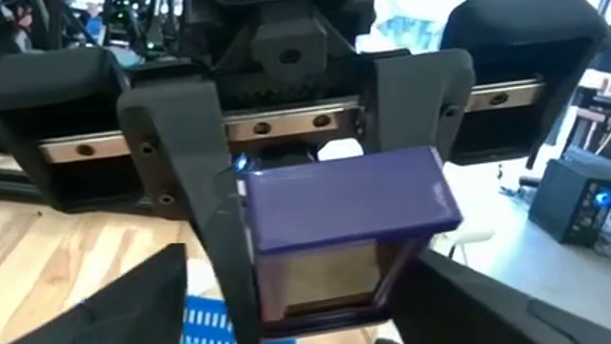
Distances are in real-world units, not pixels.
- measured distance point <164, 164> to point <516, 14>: 11.6cm.
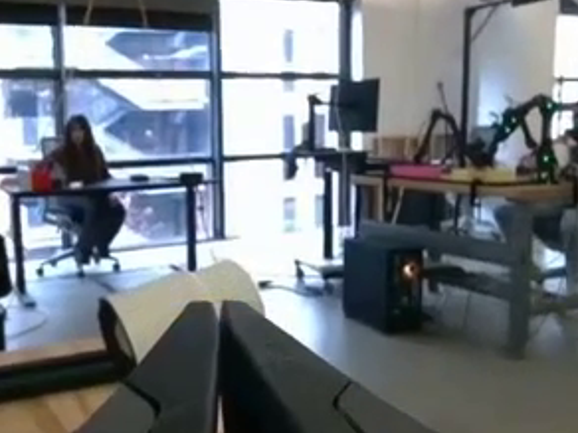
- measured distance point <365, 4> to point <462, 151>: 174.6cm.
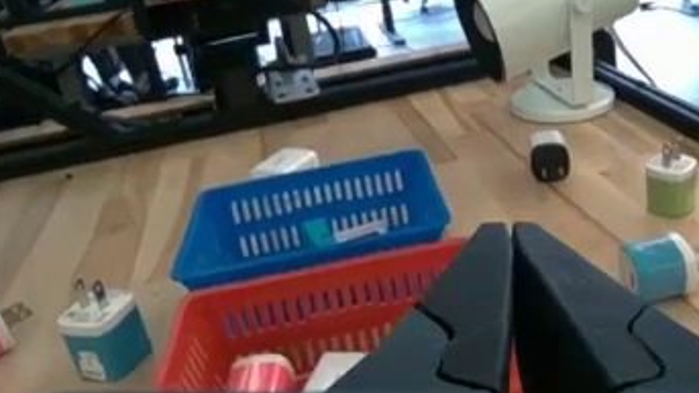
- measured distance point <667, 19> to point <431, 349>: 407.7cm.
